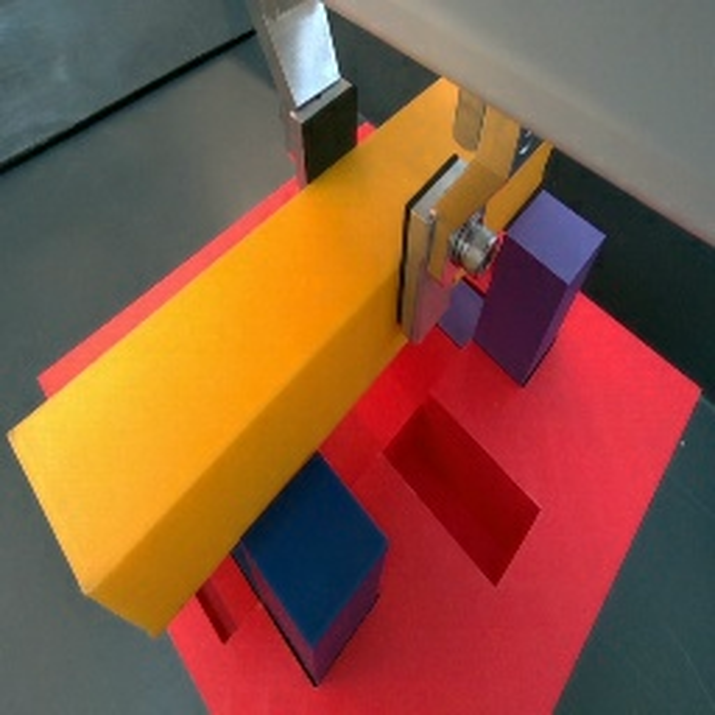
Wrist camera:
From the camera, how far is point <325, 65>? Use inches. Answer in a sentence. Point <325, 65> sits 5.0 inches from the camera.
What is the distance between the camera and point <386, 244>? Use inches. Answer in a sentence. Point <386, 244> has a depth from the camera of 4.9 inches.
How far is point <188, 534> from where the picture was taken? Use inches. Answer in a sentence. The camera sees point <188, 534> at a depth of 3.8 inches.
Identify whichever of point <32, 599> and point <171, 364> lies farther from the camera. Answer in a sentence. Ranking point <32, 599> and point <171, 364> by depth, the farther comes out as point <32, 599>.
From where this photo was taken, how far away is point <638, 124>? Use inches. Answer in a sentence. Point <638, 124> appears at a camera distance of 2.0 inches.
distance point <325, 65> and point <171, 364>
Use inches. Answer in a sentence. Between point <325, 65> and point <171, 364>, the distance is 3.1 inches.
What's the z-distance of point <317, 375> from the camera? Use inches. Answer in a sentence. Measured from the camera, point <317, 375> is 4.4 inches away.
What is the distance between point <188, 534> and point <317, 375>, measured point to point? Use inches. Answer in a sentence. Measured point to point, point <188, 534> and point <317, 375> are 1.6 inches apart.
